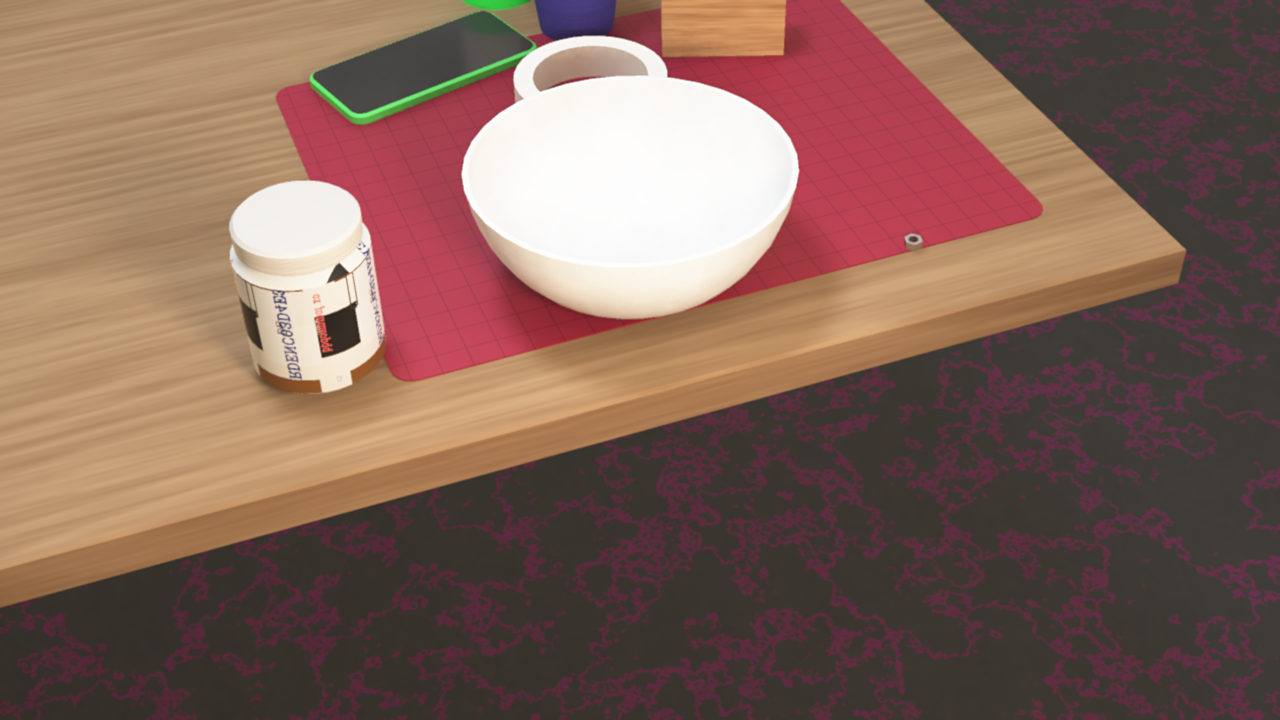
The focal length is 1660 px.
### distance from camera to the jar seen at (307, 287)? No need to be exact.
I'd estimate 84 cm.

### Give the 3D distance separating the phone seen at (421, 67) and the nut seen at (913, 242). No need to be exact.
That's roughly 37 cm.

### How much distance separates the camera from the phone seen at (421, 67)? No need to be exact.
The camera is 113 cm from the phone seen at (421, 67).

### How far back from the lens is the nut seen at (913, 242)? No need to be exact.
The nut seen at (913, 242) sits about 97 cm away.

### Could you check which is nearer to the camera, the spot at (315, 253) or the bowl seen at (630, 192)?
The spot at (315, 253) is in front.

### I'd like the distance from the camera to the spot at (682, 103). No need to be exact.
Approximately 99 cm.

